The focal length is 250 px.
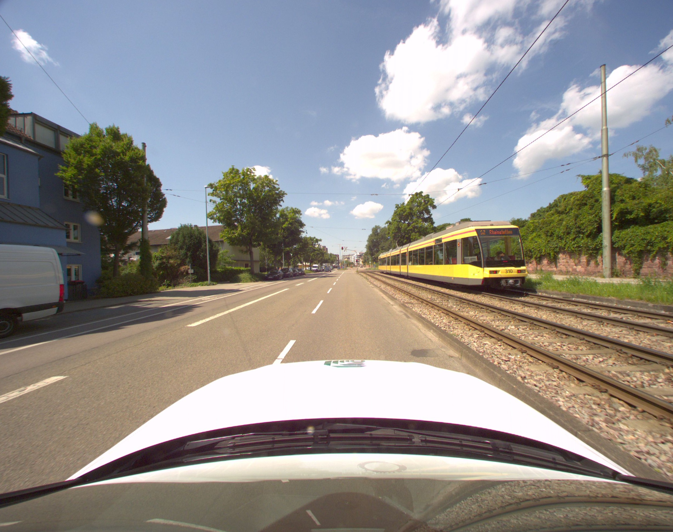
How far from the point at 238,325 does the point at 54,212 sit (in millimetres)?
18028

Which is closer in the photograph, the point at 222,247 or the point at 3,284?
the point at 3,284

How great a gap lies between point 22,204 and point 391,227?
49770 mm

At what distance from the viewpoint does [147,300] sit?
14292 mm

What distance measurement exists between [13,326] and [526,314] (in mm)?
14303

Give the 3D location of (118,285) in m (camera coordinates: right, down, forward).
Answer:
(-13.89, 1.29, 15.68)

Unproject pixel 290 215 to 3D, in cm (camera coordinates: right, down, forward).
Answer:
(-892, -846, 4395)

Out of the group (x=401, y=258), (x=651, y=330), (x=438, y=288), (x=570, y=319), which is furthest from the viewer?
(x=401, y=258)

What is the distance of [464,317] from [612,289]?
259 inches

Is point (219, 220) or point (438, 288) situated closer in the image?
point (438, 288)

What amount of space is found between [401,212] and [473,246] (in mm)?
38016

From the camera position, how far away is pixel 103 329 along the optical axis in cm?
739

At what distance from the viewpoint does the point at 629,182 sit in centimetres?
1487

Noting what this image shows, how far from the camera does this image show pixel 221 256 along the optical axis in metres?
35.4

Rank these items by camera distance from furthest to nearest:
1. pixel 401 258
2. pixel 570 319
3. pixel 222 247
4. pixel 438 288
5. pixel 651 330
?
pixel 222 247
pixel 401 258
pixel 438 288
pixel 570 319
pixel 651 330

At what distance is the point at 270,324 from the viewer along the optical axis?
21.8ft

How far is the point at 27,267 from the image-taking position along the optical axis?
25.3 ft

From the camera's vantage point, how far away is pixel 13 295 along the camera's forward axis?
7299 millimetres

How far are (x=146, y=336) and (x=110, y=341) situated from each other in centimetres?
64

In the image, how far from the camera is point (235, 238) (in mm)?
30980

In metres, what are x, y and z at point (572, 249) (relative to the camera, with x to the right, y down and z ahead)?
(15.09, -0.96, 16.41)

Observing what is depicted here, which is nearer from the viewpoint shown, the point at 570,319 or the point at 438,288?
the point at 570,319

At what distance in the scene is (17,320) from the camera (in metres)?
7.38
